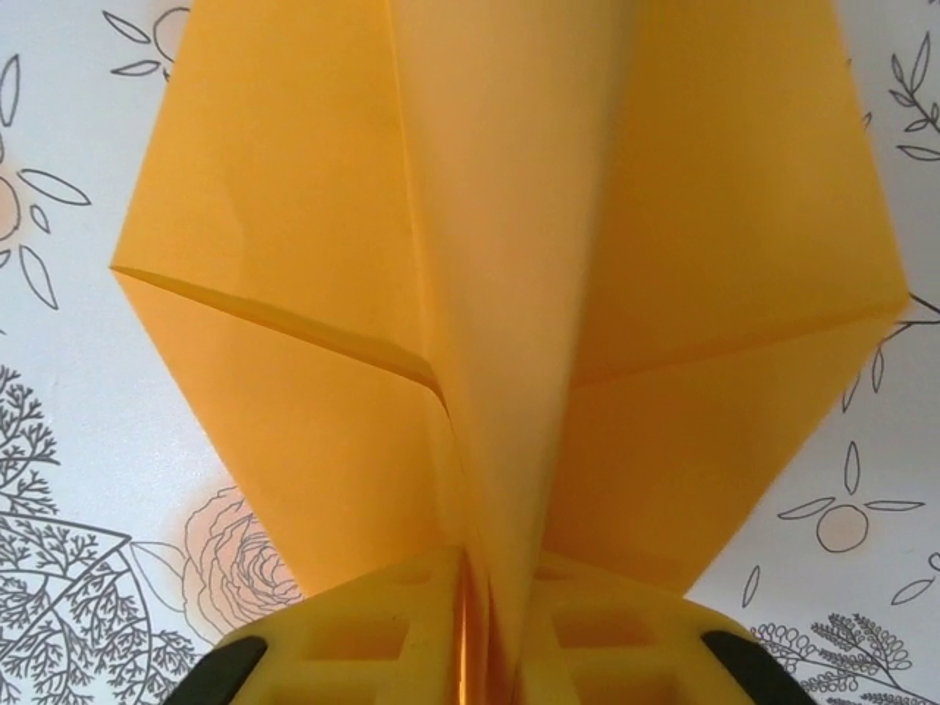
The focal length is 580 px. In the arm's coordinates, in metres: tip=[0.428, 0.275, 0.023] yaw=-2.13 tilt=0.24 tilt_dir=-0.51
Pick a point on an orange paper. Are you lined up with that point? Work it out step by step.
Orange paper: pixel (432, 309)
Where the gripper would land: (481, 550)
Offset right in the picture ≈ -0.006 m
Offset up in the picture ≈ 0.042 m
Picture right, in the arm's axes = (cos(yaw), sin(yaw)) = (cos(-2.13), sin(-2.13)) = (-0.531, -0.848)
Picture up, in the arm's axes = (-sin(yaw), cos(yaw)) = (0.848, -0.531)
Move = offset right · picture right + offset up · picture up = -0.006 · (-0.531, -0.848) + 0.042 · (0.848, -0.531) = (0.039, -0.017) m
Target = tip + move = (0.428, 0.275) + (0.039, -0.017) = (0.467, 0.258) m
Distance to move = √(0.039² + (-0.017)²) = 0.043 m
Lined up (within 0.02 m)? 0.043 ≥ 0.02, so no
